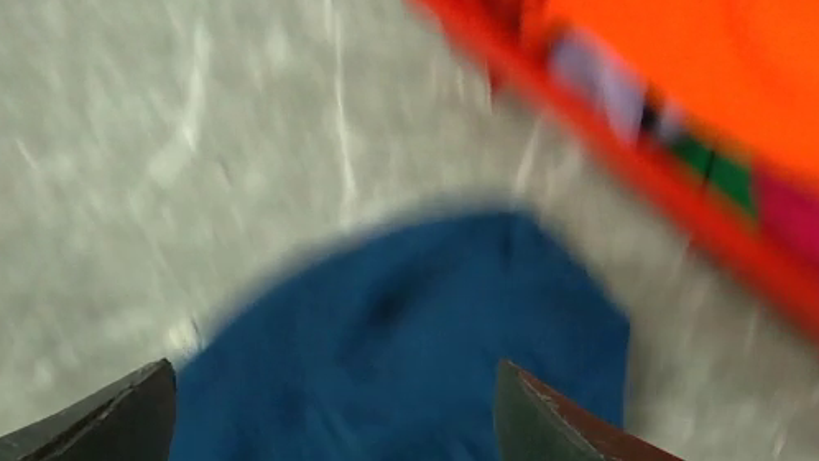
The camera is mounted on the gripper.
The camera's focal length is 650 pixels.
> The red crate located at (803, 293): which way does the cloth located at (334, 410) have to move to get there, right or left?
Right
> Relative to the red crate located at (803, 293), is the cloth located at (334, 410) up or down in the image?
Down
> gripper goes 0.054 m forward, fingertips past the cloth located at (334, 410)? Write 1 for yes and 0 for no.
0
